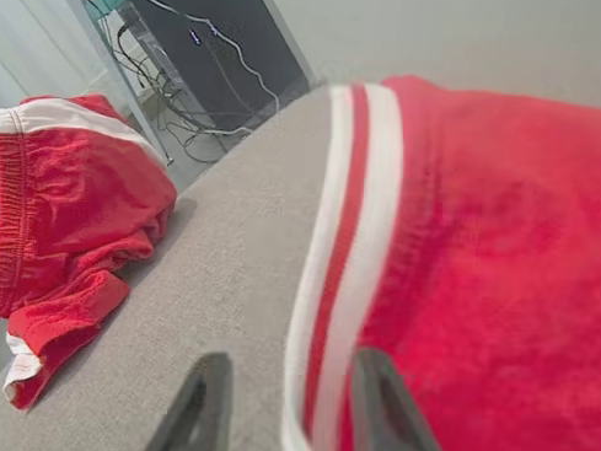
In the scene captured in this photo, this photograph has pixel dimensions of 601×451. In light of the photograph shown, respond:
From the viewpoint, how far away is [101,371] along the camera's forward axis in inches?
12.85

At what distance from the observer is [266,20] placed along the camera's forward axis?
1.98 metres

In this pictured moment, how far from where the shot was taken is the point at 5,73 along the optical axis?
2.66 m

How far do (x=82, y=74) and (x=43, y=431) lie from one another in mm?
2759

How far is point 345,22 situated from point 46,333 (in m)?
0.72

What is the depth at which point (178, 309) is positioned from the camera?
1.082ft

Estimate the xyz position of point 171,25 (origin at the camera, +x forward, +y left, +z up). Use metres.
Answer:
(1.863, 0.382, 0.577)

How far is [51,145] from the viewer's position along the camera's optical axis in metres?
0.37

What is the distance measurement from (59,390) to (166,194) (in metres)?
0.16

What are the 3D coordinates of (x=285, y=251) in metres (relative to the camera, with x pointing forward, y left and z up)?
(0.311, 0.008, -0.014)

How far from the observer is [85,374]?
0.34m

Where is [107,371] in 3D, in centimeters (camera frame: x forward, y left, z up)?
(32.2, 10.7, -8.0)

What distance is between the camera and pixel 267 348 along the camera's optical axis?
0.818 feet

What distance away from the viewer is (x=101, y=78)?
108.87 inches

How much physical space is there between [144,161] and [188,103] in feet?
5.34

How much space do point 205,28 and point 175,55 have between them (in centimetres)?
12.6

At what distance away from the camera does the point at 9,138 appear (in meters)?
0.36
